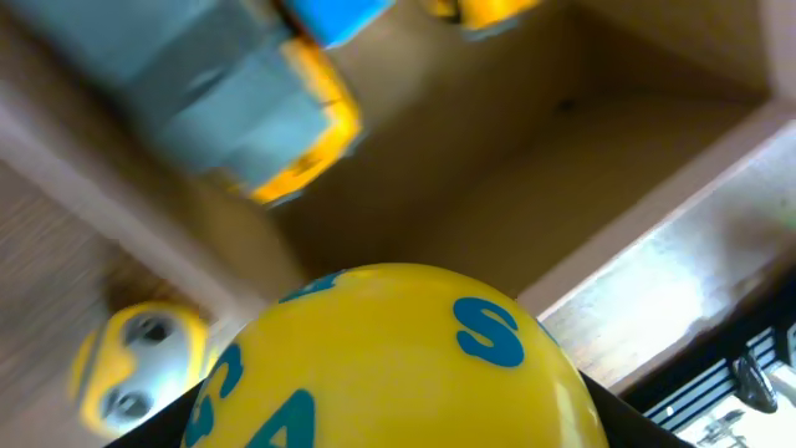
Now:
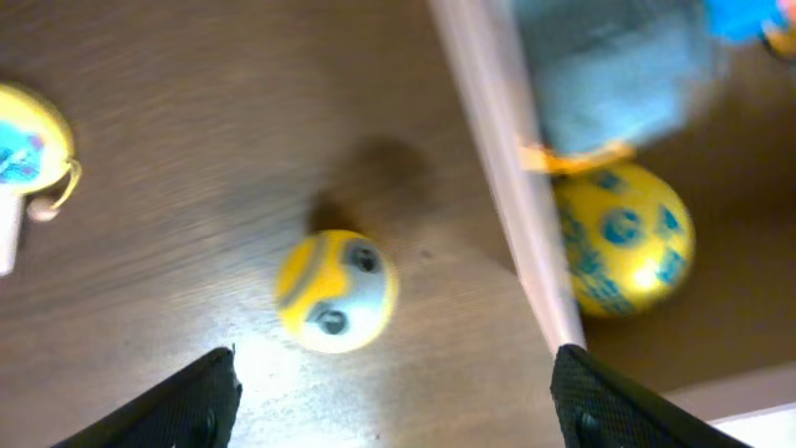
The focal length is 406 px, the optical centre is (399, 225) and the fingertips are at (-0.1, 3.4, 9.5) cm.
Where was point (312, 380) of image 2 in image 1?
out of view
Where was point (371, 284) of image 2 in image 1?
[167, 350]
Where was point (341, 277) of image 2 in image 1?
[126, 358]
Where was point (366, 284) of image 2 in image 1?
[160, 353]
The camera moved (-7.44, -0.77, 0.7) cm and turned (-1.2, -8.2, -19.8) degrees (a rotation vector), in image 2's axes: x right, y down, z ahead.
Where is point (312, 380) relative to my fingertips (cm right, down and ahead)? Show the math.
In image 1: out of view, so can't triangulate
Estimated depth ≈ 27.0 cm
Right of the camera = (x - centre x) · depth / focal length = (312 - 399) · 27.0 / 406 = -5.8 cm
Down from the camera = (y - centre y) · depth / focal length = (380 - 225) · 27.0 / 406 = 10.3 cm
From the fingertips = (right, down, depth) - fingertips = (-5.8, 10.3, 27.0) - (-0.1, 3.4, 9.5) = (-5.7, 6.9, 17.5) cm
If I closed now, would that point be between the fingertips? no
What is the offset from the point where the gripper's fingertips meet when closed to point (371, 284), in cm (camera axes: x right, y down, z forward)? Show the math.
In image 1: (167, 350)
Lens distortion: small
Corrected for the turn = (167, 350) rotated by (1.2, 8.2, 19.8) degrees = (214, 263)
Disparity in x = 214 - 371 = -157 px
Pixels from centre = 214 - 399 = -185 px
Depth = (focal length · move right - pixels from centre · move ahead) / disparity = (406 · (-7.44) - (-185) · 0.7) / (-157) = (-3020.64 - (-129.5)) / (-157) = -2891.14 / (-157) = 18.4 cm
Right of the camera = (x - centre x) · depth / focal length = (371 - 399) · 18.4 / 406 = -1.3 cm
Down from the camera = (y - centre y) · depth / focal length = (284 - 225) · 18.4 / 406 = 2.7 cm
From the fingertips = (right, down, depth) - fingertips = (-1.3, 2.7, 18.4) - (-0.1, 3.4, 9.5) = (-1.2, -0.7, 8.9) cm
If I closed now, would that point be between the fingertips? no
